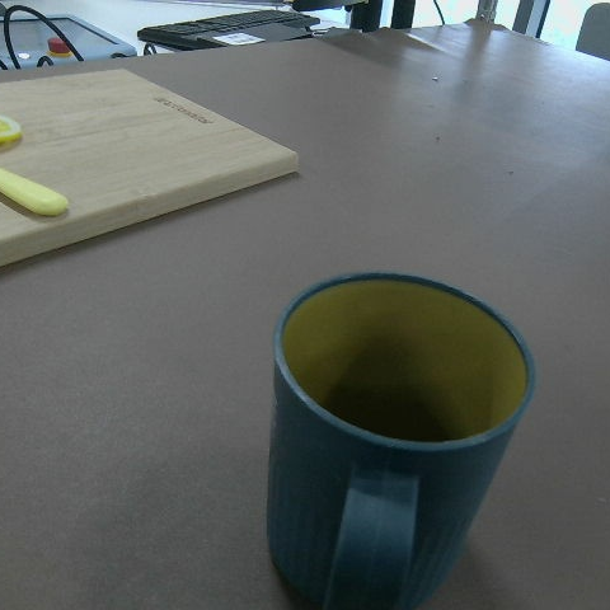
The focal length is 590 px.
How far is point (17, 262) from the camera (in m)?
0.335
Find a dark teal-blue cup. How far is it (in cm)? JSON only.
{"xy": [407, 381], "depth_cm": 23.5}
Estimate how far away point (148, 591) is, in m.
0.203
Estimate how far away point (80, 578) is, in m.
0.202
